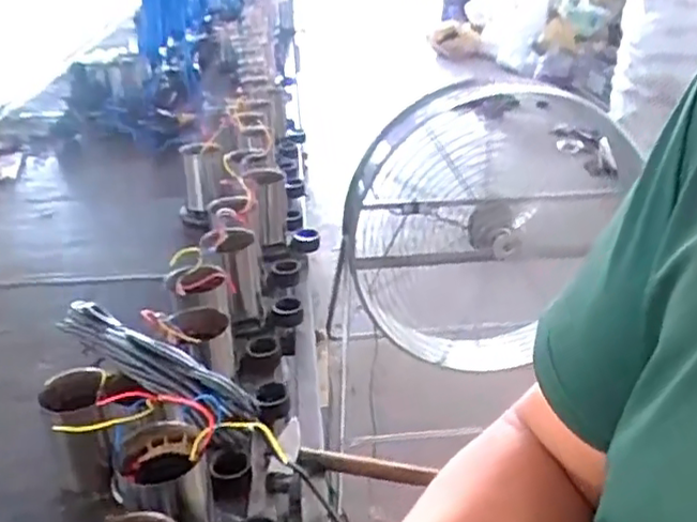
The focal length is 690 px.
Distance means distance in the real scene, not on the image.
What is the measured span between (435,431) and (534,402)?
1509 millimetres

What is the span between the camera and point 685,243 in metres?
0.283

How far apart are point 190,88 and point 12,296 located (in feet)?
3.741

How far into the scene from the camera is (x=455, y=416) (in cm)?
198.4

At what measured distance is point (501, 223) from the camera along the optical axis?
1810mm

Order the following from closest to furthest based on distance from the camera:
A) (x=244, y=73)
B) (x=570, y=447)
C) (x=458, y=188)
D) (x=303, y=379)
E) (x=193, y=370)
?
(x=570, y=447)
(x=193, y=370)
(x=303, y=379)
(x=458, y=188)
(x=244, y=73)

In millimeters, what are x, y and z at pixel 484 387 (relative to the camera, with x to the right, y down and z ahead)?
(393, 367, 2004)

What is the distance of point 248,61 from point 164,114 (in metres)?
0.307

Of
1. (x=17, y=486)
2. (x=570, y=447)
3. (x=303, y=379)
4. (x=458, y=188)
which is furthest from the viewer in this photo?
(x=458, y=188)

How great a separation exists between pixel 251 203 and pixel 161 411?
562mm

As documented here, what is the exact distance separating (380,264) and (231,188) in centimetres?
63.7

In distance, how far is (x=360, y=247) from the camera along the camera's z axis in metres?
1.785

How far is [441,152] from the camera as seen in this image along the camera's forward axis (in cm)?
162.8

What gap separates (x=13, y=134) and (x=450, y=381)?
155.7 cm

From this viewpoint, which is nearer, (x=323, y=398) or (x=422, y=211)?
(x=323, y=398)

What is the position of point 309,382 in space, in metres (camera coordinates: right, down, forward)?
(-0.074, 0.232, 1.324)

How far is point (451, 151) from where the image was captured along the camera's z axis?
5.390ft

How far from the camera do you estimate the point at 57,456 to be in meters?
1.132

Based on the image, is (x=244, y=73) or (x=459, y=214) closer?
(x=459, y=214)

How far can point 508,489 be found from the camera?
1.295 ft

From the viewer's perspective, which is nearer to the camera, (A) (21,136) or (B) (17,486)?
(B) (17,486)

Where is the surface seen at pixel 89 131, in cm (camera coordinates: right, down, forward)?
(-83.8, -42.1, 224.5)

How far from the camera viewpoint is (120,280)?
1361mm
